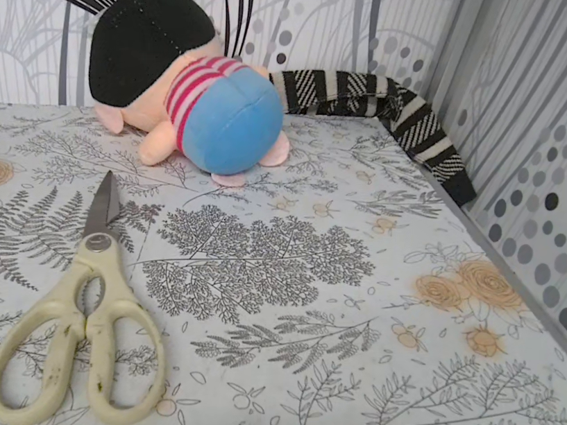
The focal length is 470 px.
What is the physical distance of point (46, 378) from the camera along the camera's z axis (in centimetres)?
19.6

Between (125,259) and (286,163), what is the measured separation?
6.87 inches

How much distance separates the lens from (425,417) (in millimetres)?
240

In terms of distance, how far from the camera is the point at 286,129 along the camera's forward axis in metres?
0.46

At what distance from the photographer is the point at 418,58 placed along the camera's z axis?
1.665ft

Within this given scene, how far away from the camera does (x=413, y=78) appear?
20.40 inches

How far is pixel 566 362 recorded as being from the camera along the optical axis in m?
0.29

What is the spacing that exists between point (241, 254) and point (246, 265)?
0.034ft

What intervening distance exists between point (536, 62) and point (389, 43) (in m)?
0.12

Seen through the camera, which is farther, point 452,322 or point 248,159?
point 248,159

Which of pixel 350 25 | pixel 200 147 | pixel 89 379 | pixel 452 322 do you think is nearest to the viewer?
pixel 89 379

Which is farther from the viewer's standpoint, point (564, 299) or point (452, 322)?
point (564, 299)

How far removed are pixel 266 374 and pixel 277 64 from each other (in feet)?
1.04

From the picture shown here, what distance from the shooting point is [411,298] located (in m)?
0.31

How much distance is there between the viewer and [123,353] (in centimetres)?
22.9

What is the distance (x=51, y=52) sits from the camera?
419 millimetres

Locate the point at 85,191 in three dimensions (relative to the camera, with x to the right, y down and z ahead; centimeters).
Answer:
(-15.0, -1.5, 33.0)

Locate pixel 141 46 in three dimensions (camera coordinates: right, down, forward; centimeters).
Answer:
(-11.3, -12.1, 36.1)

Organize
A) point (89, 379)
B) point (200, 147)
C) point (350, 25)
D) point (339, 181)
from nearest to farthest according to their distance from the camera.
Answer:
point (89, 379), point (200, 147), point (339, 181), point (350, 25)

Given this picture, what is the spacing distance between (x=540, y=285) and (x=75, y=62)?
0.44 metres

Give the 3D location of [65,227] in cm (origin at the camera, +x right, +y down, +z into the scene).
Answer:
(-14.8, 0.9, 29.5)

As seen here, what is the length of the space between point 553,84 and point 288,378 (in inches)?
12.45

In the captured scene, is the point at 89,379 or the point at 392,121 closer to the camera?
the point at 89,379
